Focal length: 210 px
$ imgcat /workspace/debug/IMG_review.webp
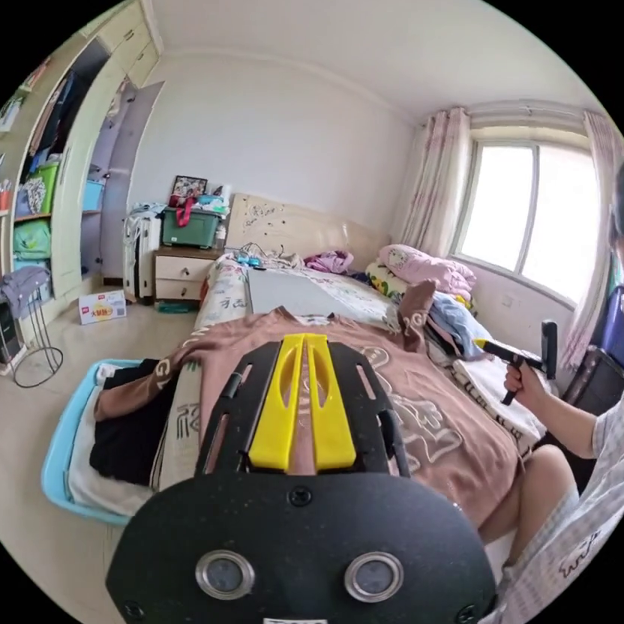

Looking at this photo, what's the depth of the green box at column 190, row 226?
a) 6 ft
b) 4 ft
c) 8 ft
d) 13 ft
a
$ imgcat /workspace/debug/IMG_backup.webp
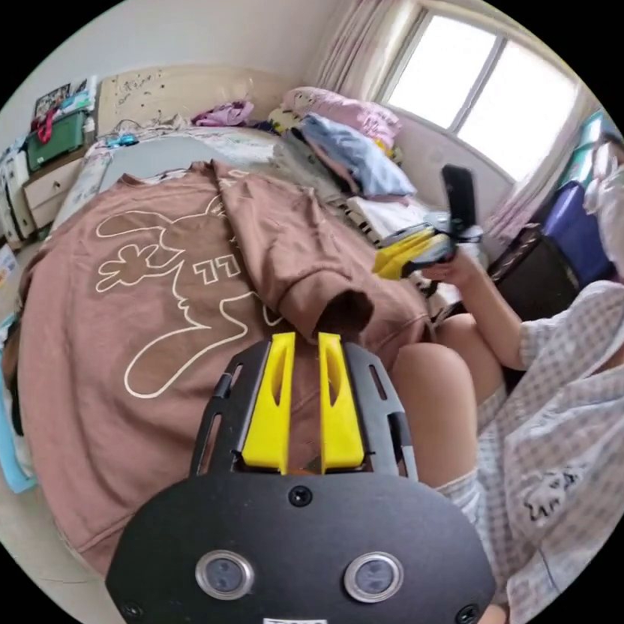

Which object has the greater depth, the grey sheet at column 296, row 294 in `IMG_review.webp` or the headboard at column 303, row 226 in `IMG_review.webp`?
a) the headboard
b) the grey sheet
a
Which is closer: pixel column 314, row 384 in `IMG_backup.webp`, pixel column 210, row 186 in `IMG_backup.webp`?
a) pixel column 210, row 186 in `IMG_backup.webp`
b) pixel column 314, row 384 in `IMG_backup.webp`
b
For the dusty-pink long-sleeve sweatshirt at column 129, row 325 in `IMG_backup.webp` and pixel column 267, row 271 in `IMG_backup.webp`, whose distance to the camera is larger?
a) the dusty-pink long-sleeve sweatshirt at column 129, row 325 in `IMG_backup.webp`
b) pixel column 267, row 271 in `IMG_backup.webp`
b
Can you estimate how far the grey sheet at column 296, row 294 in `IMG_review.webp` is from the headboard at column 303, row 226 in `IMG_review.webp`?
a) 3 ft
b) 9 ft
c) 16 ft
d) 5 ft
d
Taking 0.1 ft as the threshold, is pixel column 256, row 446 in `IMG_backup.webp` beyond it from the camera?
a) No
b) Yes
b
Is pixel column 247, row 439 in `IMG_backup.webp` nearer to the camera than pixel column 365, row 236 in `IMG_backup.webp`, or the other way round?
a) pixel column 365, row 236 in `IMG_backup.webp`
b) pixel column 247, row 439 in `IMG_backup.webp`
b
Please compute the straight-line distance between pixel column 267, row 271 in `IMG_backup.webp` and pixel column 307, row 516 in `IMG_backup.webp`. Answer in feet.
1 ft
